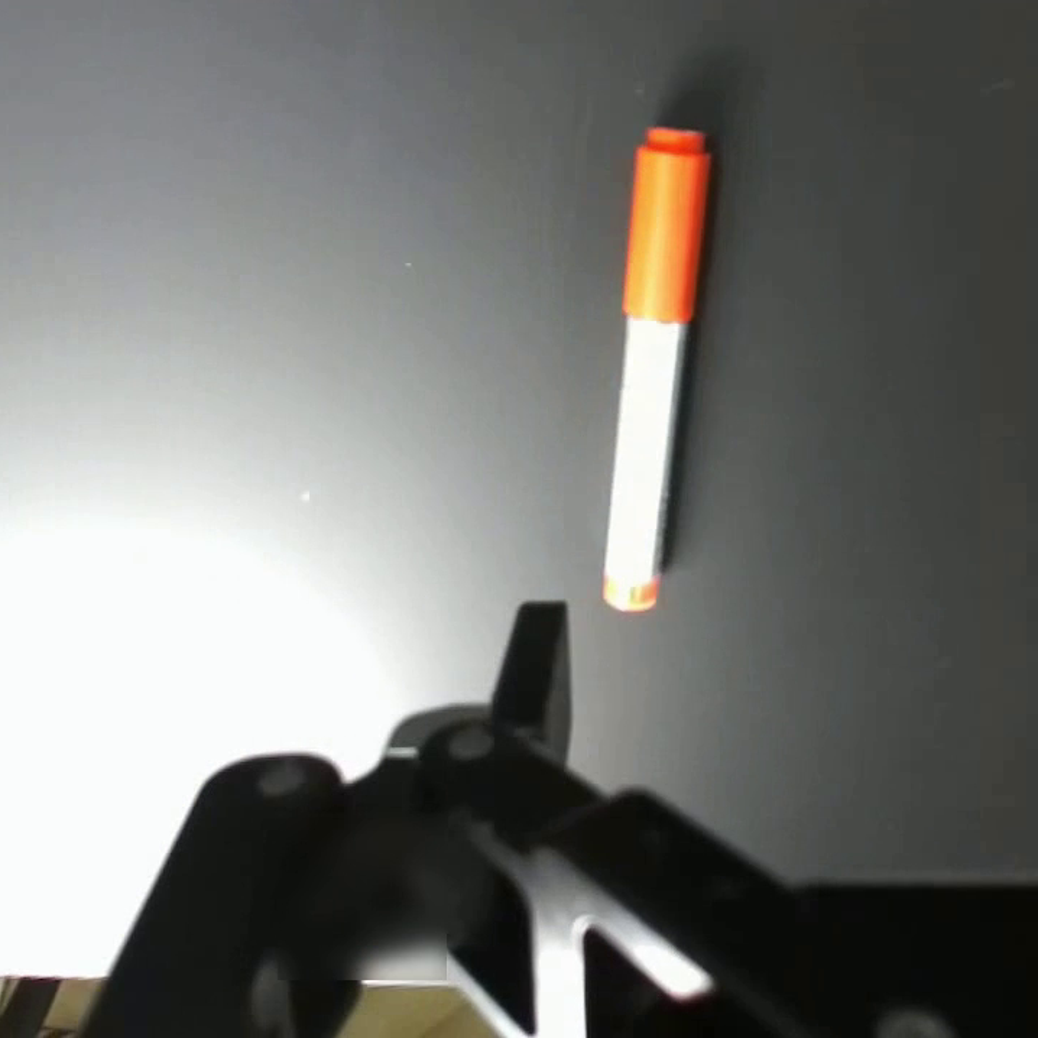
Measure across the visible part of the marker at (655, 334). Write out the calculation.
Physical size ~ 13.8 cm
Opposite edges: (628, 611), (676, 130)
Size in the image = sqrt((676 - 628)**2 + (611 - 130)**2) = 483 px
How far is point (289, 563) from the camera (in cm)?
32.4
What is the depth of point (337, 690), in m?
0.344
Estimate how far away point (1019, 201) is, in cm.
30.1
